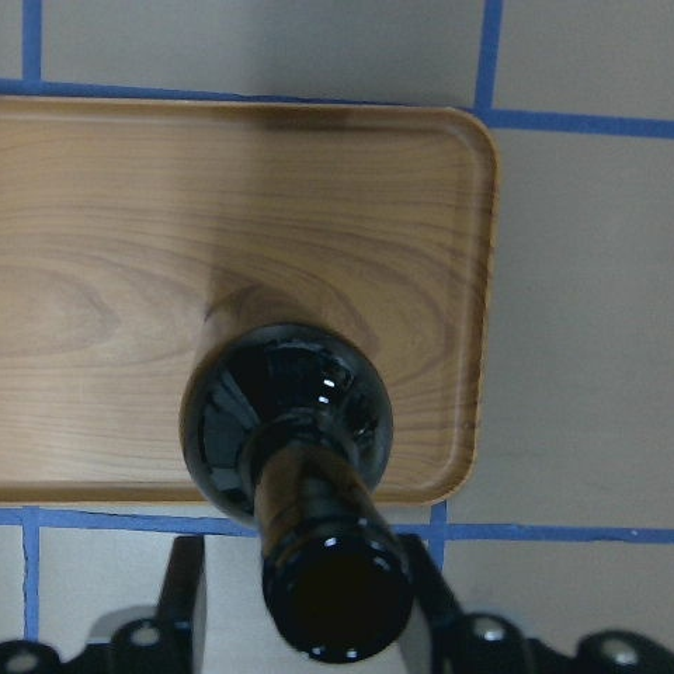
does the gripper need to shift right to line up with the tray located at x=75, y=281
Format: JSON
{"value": false}

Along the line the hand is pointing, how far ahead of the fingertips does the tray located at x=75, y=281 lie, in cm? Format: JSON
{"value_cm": 20.6}

